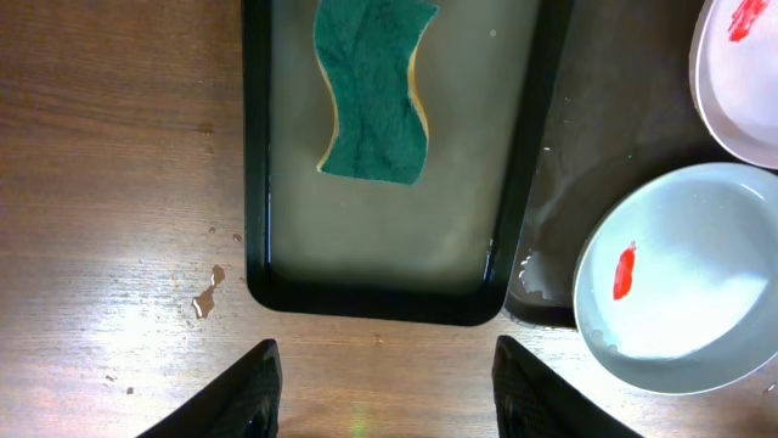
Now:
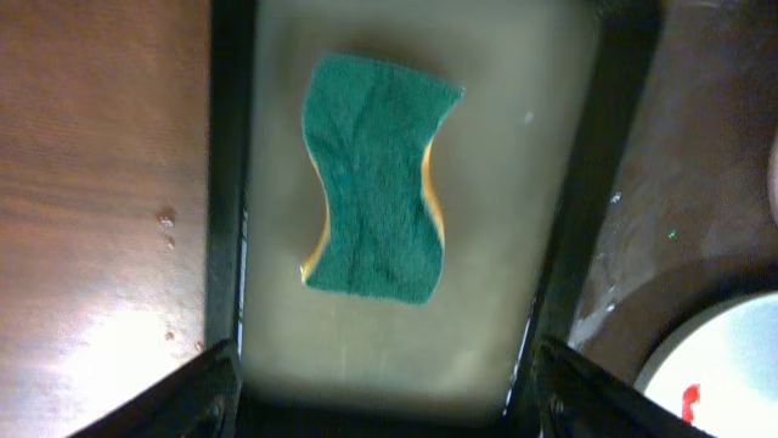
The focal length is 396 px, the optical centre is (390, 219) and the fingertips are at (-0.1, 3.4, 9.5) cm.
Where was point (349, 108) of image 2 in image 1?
[349, 26]
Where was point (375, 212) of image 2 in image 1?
[372, 110]
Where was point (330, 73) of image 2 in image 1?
out of view
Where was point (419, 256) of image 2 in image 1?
[408, 144]
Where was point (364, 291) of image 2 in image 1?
[366, 175]
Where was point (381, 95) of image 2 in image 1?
[373, 13]
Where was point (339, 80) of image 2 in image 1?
[341, 3]
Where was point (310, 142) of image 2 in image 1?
[320, 55]
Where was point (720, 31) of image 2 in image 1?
out of view
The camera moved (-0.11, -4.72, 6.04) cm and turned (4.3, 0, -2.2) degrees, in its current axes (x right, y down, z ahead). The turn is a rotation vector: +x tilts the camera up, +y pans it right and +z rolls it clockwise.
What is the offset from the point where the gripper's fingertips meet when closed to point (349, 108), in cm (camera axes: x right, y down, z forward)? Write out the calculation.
In image 1: (349, 26)
Lens distortion: small
Corrected for the turn = (349, 26) rotated by (-4.3, 0, 2.2) degrees = (357, 60)
Shift in y = 60 − 108 = -48 px
Pixels from centre = 60 − 219 = -159 px
Depth = (focal length × move down − pixels from centre × move ahead) / shift = (396 × (-4.72) − (-159) × 6.04) / (-48) = (-1869.12 − (-960.36)) / (-48) = -908.76 / (-48) = 18.9 cm
Right of the camera = (x − centre x) × depth / focal length = (349 − 390) × 18.9 / 396 = -2.0 cm
Down from the camera = (y − centre y) × depth / focal length = (108 − 219) × 18.9 / 396 = -5.3 cm
Offset = (right, down, depth) − fingertips = (-2.0, -5.3, 18.9) − (-0.1, 3.4, 9.5) = (-1.9, -8.7, 9.4) cm
Between the fingers? no
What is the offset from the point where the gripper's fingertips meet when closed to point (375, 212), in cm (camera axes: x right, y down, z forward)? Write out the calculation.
In image 1: (372, 110)
Lens distortion: small
Corrected for the turn = (372, 110) rotated by (-4.3, 0, 2.2) degrees = (376, 141)
Shift in y = 141 − 212 = -71 px
Pixels from centre = 141 − 219 = -78 px
Depth = (focal length × move down − pixels from centre × move ahead) / shift = (396 × (-4.72) − (-78) × 6.04) / (-71) = (-1869.12 − (-471.12)) / (-71) = -1398 / (-71) = 19.7 cm
Right of the camera = (x − centre x) × depth / focal length = (375 − 390) × 19.7 / 396 = -0.7 cm
Down from the camera = (y − centre y) × depth / focal length = (212 − 219) × 19.7 / 396 = -0.3 cm
Offset = (right, down, depth) − fingertips = (-0.7, -0.3, 19.7) − (-0.1, 3.4, 9.5) = (-0.6, -3.7, 10.2) cm
Between the fingers? no
